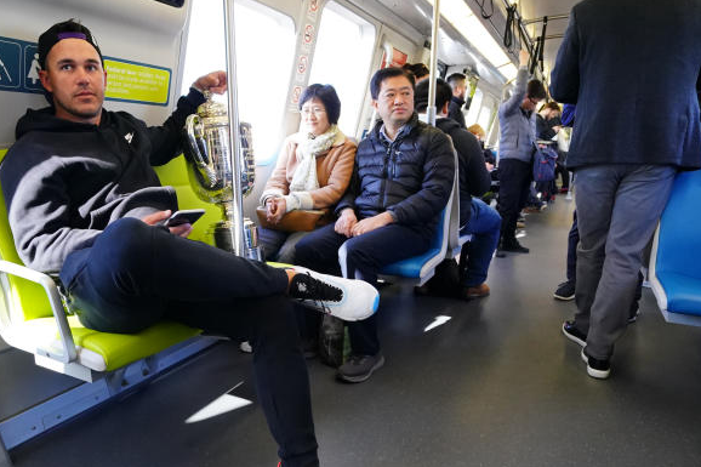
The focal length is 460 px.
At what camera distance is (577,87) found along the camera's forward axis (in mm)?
2624

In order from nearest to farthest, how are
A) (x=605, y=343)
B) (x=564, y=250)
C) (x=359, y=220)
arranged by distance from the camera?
1. (x=605, y=343)
2. (x=359, y=220)
3. (x=564, y=250)

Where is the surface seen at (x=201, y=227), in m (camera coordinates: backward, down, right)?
(-2.36, -0.03, -0.78)

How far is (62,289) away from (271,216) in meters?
1.55

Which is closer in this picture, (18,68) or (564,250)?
(18,68)

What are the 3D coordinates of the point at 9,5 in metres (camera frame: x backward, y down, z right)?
(-1.89, -0.94, -1.42)

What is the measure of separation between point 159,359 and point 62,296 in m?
1.11

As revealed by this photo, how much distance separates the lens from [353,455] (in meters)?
1.85

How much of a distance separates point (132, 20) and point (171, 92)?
0.45 metres

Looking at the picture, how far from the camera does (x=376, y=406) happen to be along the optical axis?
2218 mm

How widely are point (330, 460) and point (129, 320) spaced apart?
96 centimetres

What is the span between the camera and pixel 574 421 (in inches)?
82.4

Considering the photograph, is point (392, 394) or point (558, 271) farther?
point (558, 271)

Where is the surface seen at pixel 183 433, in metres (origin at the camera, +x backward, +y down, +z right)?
(-2.01, 0.90, -0.75)

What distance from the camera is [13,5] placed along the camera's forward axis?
1.90 metres

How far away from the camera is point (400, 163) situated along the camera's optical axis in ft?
9.57

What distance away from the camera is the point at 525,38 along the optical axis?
778 cm

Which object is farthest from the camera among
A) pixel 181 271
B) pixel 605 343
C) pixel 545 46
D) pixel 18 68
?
pixel 545 46

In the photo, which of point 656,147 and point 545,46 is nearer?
point 656,147

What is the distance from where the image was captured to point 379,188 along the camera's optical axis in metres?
2.96

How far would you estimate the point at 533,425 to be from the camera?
6.77 ft

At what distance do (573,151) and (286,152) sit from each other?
6.18ft

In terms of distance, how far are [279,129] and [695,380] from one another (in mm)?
3657
